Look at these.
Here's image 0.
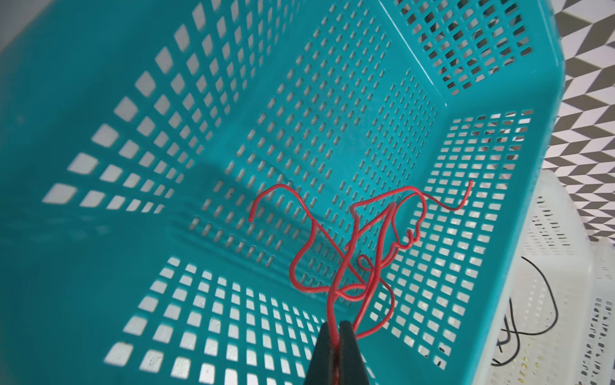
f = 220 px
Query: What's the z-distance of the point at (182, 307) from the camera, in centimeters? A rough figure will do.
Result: approx. 13 cm
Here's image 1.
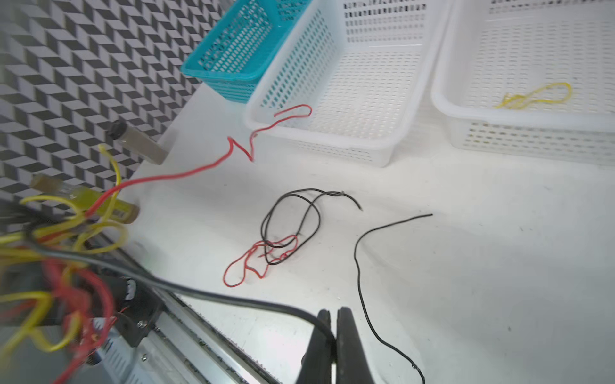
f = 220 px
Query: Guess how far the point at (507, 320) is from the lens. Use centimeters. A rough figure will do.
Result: approx. 22 cm
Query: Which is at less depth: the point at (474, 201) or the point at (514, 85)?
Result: the point at (474, 201)
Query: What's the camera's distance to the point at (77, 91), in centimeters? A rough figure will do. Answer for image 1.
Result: approx. 50 cm
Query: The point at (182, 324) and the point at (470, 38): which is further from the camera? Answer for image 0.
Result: the point at (470, 38)
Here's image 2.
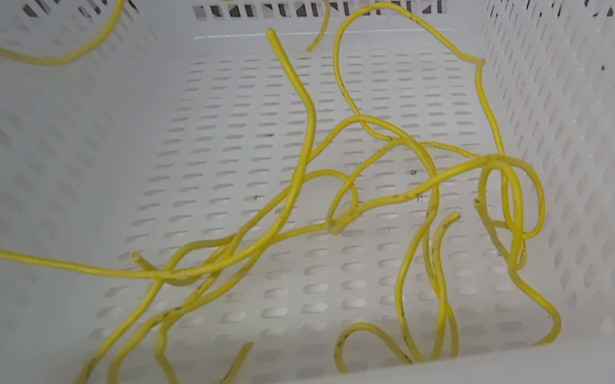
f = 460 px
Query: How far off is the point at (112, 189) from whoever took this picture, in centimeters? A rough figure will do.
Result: approx. 29 cm
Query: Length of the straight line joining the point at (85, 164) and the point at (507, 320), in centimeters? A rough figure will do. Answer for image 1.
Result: approx. 86 cm
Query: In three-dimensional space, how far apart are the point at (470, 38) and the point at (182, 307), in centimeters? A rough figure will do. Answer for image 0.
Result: approx. 35 cm
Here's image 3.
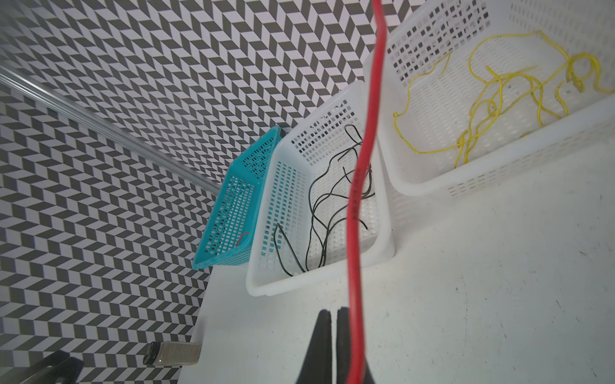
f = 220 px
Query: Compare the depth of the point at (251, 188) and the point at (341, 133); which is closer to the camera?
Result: the point at (341, 133)
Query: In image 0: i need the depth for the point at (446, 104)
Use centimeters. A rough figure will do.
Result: approx. 31 cm
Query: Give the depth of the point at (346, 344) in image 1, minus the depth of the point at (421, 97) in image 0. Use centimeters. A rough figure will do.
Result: -23 cm
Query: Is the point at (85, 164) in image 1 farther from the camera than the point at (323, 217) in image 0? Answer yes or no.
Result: yes
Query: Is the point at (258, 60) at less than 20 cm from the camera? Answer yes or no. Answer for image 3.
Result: no
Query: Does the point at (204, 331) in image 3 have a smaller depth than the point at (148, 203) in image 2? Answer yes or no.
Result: no
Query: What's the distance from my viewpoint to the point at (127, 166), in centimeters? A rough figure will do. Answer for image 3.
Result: approx. 67 cm
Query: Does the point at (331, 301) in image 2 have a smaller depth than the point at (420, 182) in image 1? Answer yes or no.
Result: yes
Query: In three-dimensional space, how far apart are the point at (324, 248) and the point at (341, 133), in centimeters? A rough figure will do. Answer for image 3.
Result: approx. 24 cm
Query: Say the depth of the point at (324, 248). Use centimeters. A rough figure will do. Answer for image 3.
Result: approx. 43 cm
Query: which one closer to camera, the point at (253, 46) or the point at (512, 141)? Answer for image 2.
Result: the point at (512, 141)
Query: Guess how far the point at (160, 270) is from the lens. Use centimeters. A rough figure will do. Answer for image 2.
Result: approx. 25 cm
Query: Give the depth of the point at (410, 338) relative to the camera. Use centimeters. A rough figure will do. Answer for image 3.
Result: approx. 27 cm
